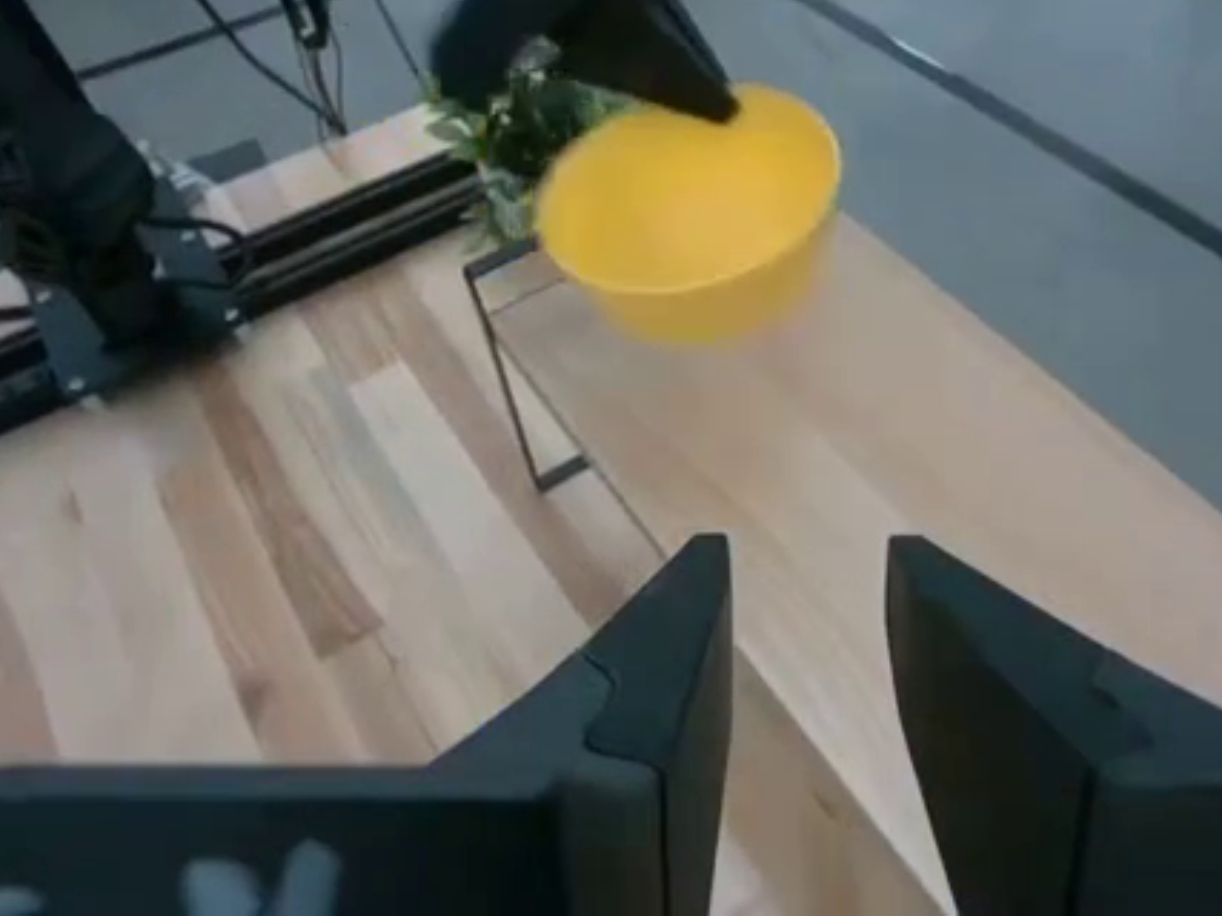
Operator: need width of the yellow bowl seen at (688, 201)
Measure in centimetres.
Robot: 11.6cm
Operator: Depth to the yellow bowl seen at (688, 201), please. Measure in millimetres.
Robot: 405mm
